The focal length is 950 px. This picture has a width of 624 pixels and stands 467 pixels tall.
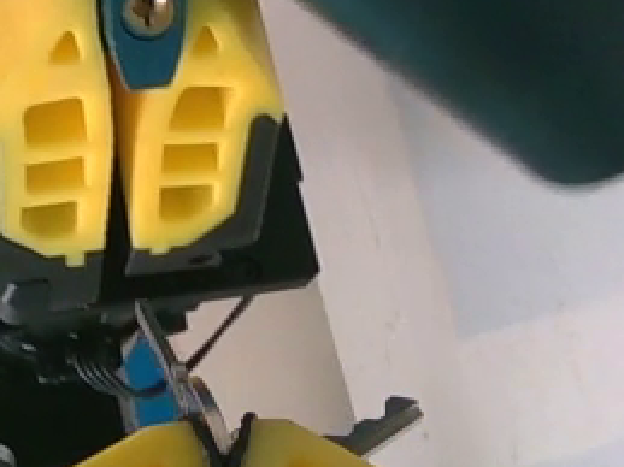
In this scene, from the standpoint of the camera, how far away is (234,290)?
0.667ft

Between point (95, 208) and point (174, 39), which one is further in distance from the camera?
point (95, 208)

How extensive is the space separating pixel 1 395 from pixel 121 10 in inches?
7.56

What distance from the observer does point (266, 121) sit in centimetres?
16.3

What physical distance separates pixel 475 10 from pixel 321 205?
1.899 ft

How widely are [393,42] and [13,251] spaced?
10.2 cm

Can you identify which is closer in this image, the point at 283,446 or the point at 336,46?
the point at 283,446

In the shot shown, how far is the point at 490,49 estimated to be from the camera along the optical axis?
0.090 m

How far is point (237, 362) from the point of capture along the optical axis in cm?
81.6

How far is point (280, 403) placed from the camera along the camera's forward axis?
82.4 centimetres

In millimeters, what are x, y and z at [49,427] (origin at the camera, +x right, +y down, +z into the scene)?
(-82, 60, 293)

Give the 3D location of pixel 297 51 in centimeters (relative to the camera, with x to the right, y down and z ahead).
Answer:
(-1.0, -11.9, 61.3)

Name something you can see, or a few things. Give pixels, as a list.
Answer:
- thin grey key [179,398]

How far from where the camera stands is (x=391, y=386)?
619mm

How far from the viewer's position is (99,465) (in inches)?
3.23

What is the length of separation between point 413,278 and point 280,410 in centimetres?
34.8

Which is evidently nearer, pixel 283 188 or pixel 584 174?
pixel 584 174

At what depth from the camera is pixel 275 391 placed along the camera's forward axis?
823mm
